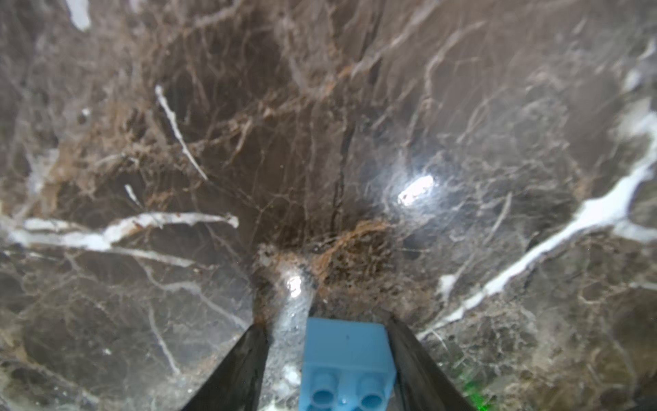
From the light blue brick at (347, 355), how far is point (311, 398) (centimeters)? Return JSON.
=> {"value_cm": 1.8}
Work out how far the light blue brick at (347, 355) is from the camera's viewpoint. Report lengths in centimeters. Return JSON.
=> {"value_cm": 8.4}
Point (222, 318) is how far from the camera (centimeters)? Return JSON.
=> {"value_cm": 9.4}
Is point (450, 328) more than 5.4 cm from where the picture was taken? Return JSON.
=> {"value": true}
